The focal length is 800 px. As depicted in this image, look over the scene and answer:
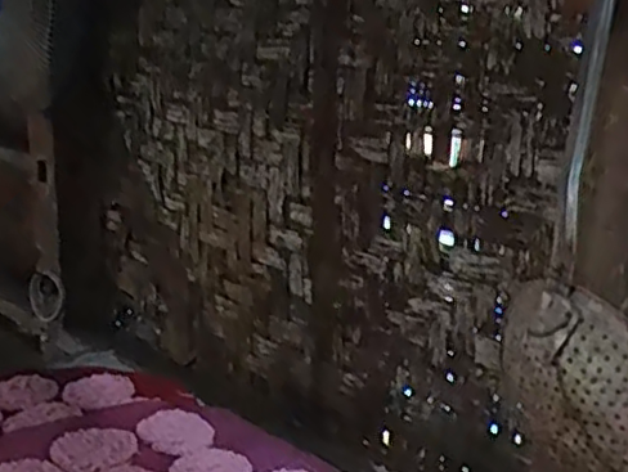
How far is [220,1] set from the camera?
1.076m

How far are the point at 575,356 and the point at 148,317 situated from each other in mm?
938

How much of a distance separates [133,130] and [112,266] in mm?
257

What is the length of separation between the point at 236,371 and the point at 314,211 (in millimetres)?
324

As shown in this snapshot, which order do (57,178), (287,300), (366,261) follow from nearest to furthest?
1. (366,261)
2. (287,300)
3. (57,178)

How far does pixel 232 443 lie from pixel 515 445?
310mm

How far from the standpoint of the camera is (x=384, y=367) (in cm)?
99.7

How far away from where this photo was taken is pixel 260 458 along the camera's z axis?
818mm

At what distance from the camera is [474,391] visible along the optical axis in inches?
36.31

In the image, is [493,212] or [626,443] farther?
[493,212]

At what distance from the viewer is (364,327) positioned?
3.326 ft

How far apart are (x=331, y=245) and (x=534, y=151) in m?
0.304

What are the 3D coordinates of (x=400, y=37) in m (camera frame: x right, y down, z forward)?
(0.097, -0.220, 0.881)

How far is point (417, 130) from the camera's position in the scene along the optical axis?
88.1 cm

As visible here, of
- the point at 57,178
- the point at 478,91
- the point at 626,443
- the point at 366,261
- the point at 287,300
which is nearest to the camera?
the point at 626,443

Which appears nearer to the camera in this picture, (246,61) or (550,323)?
(550,323)

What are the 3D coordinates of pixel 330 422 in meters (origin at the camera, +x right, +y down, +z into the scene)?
(0.022, 0.249, 1.090)

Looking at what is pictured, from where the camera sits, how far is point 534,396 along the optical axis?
62.4cm

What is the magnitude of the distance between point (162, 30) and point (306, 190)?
0.361 meters

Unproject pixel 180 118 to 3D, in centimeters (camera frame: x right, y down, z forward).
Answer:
(-20.0, -17.6, 119.8)

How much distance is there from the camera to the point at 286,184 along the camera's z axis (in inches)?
41.37

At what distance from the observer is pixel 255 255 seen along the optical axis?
1.114 metres

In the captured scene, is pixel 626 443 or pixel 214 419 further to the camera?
pixel 214 419
